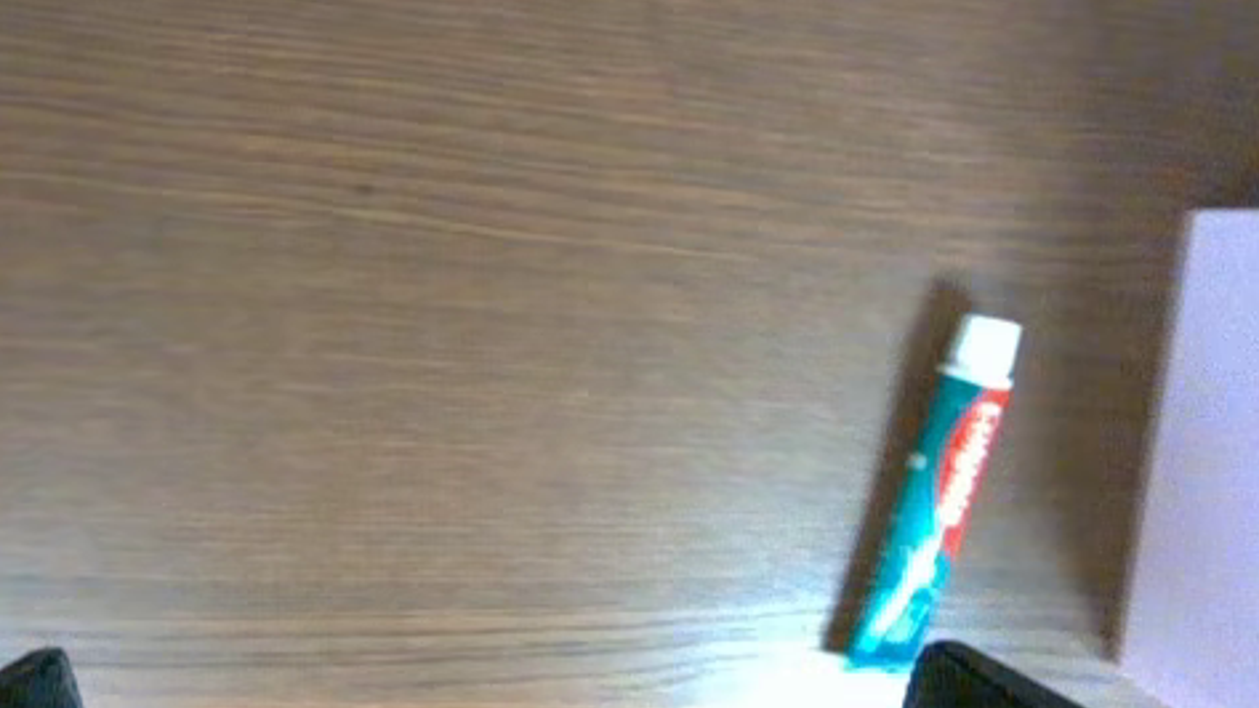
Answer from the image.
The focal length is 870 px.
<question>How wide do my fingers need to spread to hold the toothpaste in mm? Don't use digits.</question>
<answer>Twenty-three millimetres.</answer>
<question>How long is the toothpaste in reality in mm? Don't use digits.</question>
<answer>One hundred forty millimetres.</answer>
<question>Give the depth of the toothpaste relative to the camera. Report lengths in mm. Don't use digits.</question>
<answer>Three hundred twelve millimetres.</answer>
